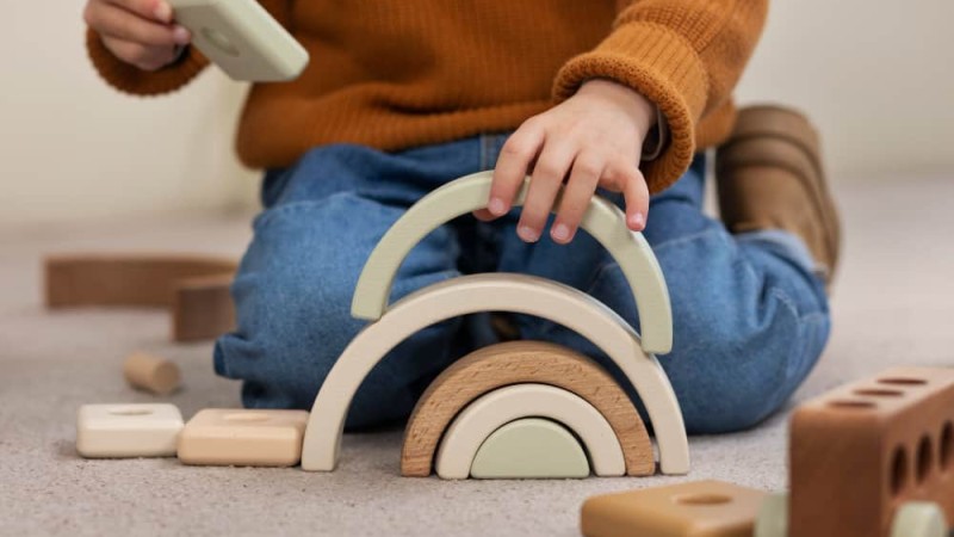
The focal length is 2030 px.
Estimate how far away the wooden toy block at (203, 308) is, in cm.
126.7
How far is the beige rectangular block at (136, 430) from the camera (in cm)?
91.4
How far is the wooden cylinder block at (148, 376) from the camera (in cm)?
107.8
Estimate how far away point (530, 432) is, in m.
0.872
